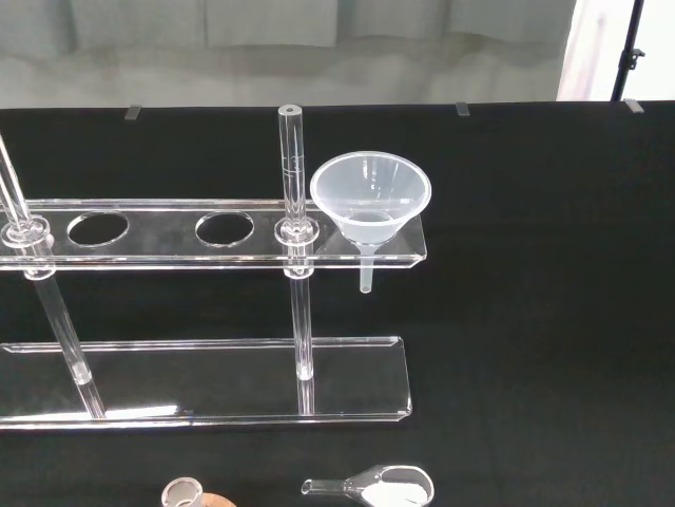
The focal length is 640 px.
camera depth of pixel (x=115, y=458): 0.6 m.
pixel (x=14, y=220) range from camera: 0.5 m.
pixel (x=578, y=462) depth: 0.6 m.
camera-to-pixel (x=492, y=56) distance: 1.4 m.
